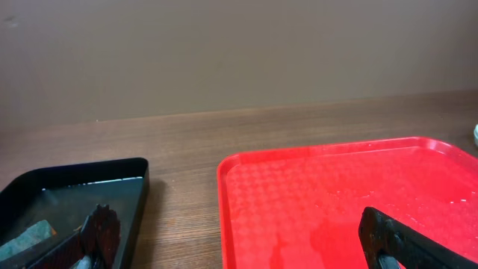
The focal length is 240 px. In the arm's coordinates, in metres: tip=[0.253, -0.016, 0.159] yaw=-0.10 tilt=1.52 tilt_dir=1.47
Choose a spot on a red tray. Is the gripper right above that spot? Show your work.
Red tray: pixel (297, 191)
Spot straight below the gripper: below the image
Offset right in the image ≈ 0.080 m
Offset up in the image ≈ 0.200 m
Image right, in the arm's axes = (cos(yaw), sin(yaw)) = (cos(-0.10), sin(-0.10)) = (0.995, -0.100)
Image up, in the arm's axes = (-sin(yaw), cos(yaw)) = (0.100, 0.995)
Move = offset right × image right + offset up × image up = 0.080 × (0.995, -0.100) + 0.200 × (0.100, 0.995) = (0.100, 0.191) m
New position = tip + move = (0.253, -0.016) + (0.100, 0.191) = (0.353, 0.175) m
Length of the move = √(0.100² + 0.191²) = 0.216 m
Lined up (within 0.02 m)? 0.216 ≥ 0.02, so no
